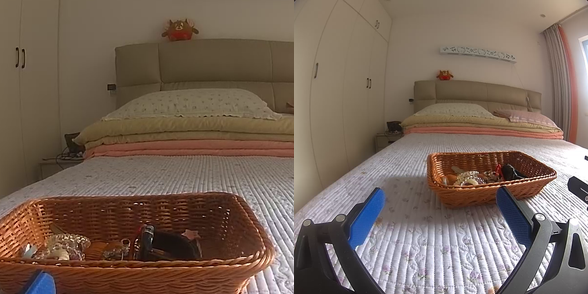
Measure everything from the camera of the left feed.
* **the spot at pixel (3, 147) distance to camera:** 157 centimeters
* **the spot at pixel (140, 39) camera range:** 196 centimeters
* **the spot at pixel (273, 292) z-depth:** 24 centimeters
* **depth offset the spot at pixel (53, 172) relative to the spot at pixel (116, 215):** 142 centimeters
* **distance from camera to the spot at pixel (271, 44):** 164 centimeters
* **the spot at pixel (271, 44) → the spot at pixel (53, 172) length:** 154 centimeters
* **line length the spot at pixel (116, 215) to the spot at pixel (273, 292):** 22 centimeters
